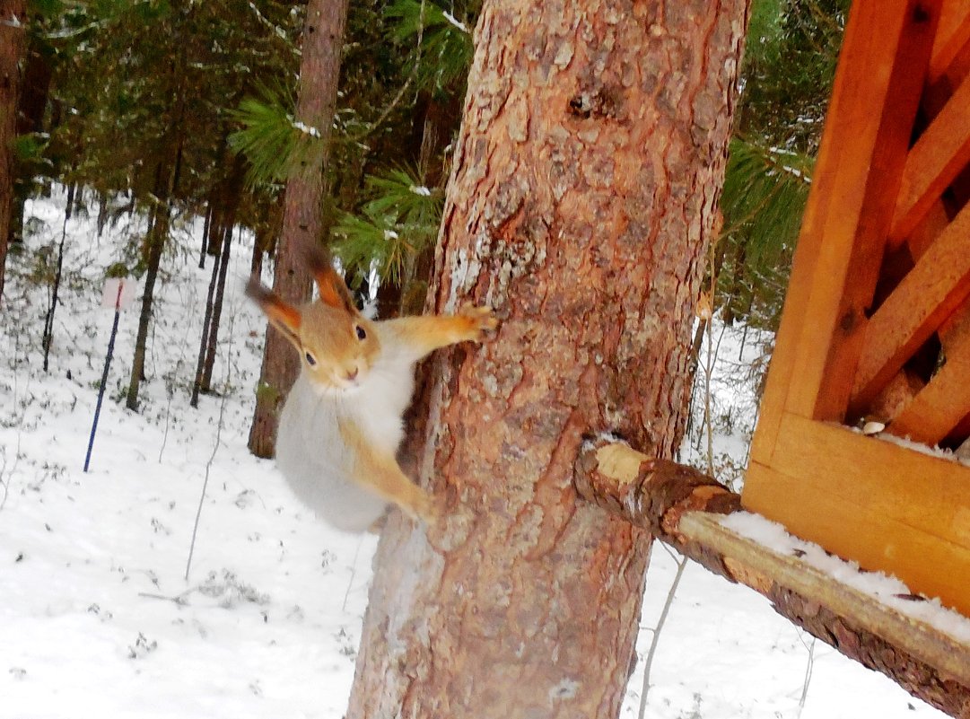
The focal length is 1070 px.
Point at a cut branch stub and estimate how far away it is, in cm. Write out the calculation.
Position in the image: (647, 487)
Edges: (577, 468), (738, 508)
Size in the image = √((738 − 577)² + (508 − 468)²) = 166 px
Real size ≈ 10.7 cm
Distance = focal length × real size ÷ size in the image = 1070 × 10.7 ÷ 166 = 69.0 cm
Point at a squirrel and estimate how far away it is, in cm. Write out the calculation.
Position in the image: (353, 397)
Edges: (327, 255), (353, 530)
Size in the image = √((353 − 327)² + (530 − 255)²) = 276 px
Real size ≈ 21.2 cm
Distance = focal length × real size ÷ size in the image = 1070 × 21.2 ÷ 276 = 82.2 cm
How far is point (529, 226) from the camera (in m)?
0.744
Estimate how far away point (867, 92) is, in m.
0.626
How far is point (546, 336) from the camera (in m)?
0.745
